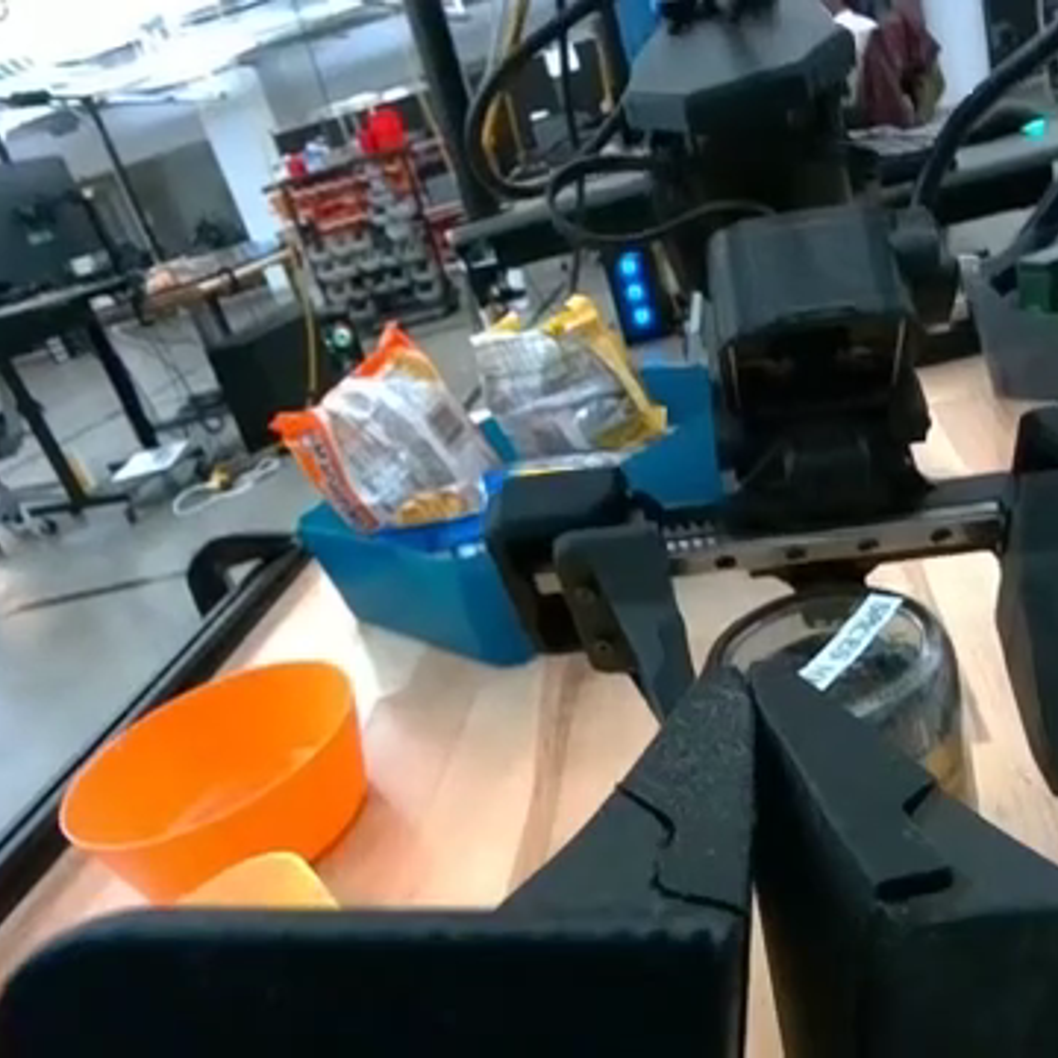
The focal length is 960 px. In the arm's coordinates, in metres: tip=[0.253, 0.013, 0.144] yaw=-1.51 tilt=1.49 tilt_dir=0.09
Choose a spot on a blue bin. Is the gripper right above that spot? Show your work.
Blue bin: at (418, 577)
Going straight down, the gripper lands: below the picture
Gap right in the picture ~ -0.166 m
Gap up in the picture ~ 0.334 m
Picture right, in the arm's axes = (cos(yaw), sin(yaw)) = (cos(-1.51), sin(-1.51)) = (0.061, -0.998)
Picture up, in the arm's axes = (-sin(yaw), cos(yaw)) = (0.998, 0.061)
Move = gap right * picture right + gap up * picture up = -0.166 * (0.061, -0.998) + 0.334 * (0.998, 0.061) = (0.323, 0.186) m
New position = tip + move = (0.253, 0.013) + (0.323, 0.186) = (0.576, 0.199) m
Distance to move = sqrt(0.323**2 + 0.186**2) = 0.373 m
Lined up (within 0.02 m)? 0.373 >= 0.02, so no
